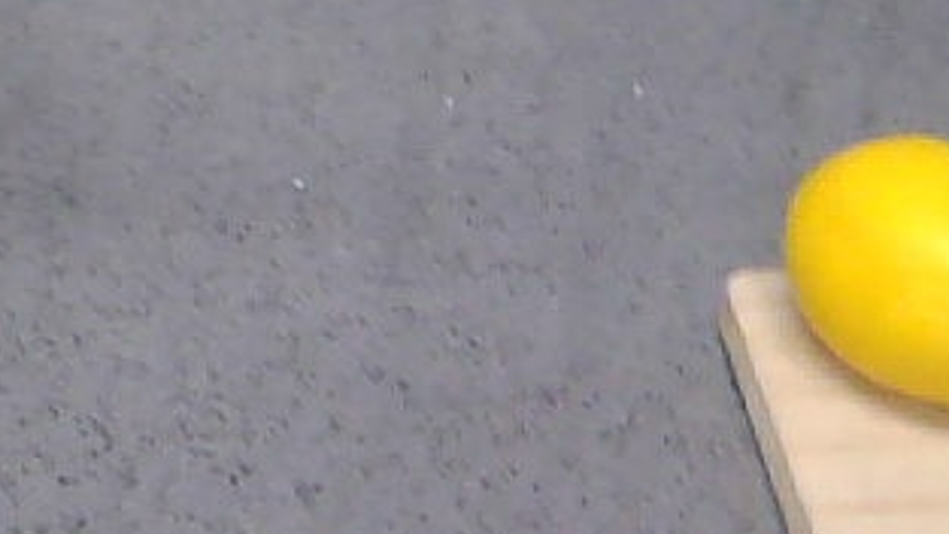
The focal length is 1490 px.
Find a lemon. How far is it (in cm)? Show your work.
Pixel: (941, 268)
Edges: (938, 138), (938, 405)
Apparent size = 405 - 138 = 267 px
Physical size ≈ 7.2 cm
Distance from the camera = focal length · physical size / apparent size = 1490 · 7.2 / 267 = 40.2 cm
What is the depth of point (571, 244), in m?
0.49
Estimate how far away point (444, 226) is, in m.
0.50
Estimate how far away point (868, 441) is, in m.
0.40
